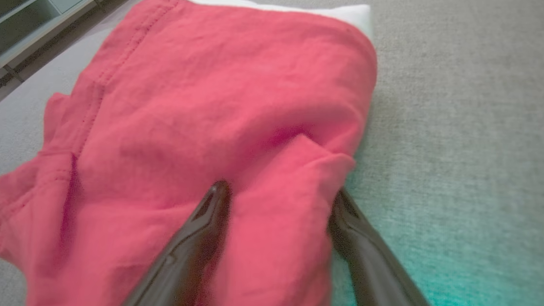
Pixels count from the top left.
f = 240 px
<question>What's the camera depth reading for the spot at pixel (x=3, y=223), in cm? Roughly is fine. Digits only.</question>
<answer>9</answer>
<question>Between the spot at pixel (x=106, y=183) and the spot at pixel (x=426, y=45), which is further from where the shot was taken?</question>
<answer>spot at pixel (x=426, y=45)</answer>
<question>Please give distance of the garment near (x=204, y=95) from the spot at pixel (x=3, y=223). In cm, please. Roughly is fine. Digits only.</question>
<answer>10</answer>
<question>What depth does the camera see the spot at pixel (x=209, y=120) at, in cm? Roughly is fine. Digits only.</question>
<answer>9</answer>
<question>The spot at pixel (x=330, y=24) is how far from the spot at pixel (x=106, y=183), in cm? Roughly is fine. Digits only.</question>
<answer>11</answer>
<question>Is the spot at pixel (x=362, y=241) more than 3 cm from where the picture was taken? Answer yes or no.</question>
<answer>yes</answer>
